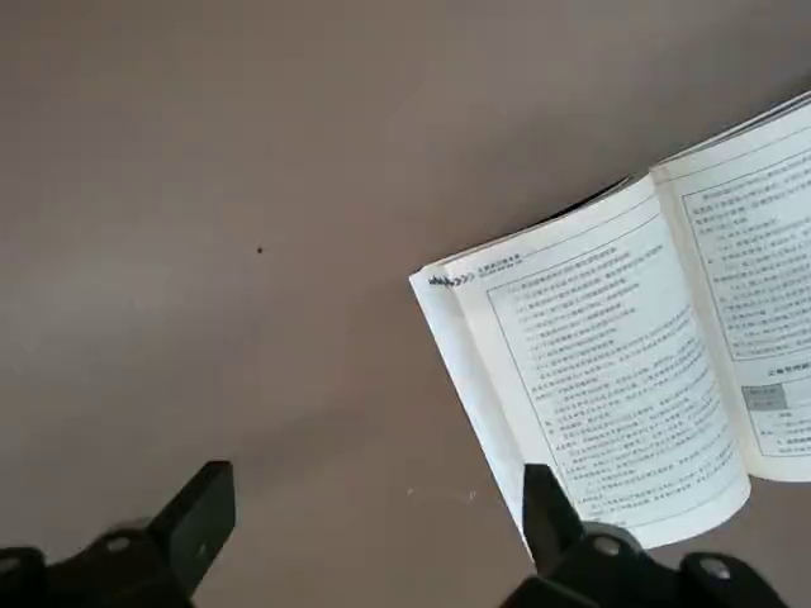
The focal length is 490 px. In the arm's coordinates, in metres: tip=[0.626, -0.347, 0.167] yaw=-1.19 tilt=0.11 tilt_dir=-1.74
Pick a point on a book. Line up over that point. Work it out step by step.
Book: pixel (624, 341)
Where the gripper would land: (374, 341)
Gap right in the picture ≈ 0.149 m
Gap up in the picture ≈ 0.006 m
Picture right, in the arm's axes = (cos(yaw), sin(yaw)) = (cos(-1.19), sin(-1.19)) = (0.372, -0.928)
Picture up, in the arm's axes = (-sin(yaw), cos(yaw)) = (0.928, 0.372)
Move = gap right · picture right + gap up · picture up = 0.149 · (0.372, -0.928) + 0.006 · (0.928, 0.372) = (0.061, -0.136) m
New position = tip + move = (0.626, -0.347) + (0.061, -0.136) = (0.687, -0.483) m
Length of the move = √(0.061² + (-0.136)²) = 0.149 m
Lined up to begin with (within 0.02 m)? 0.149 ≥ 0.02, so no
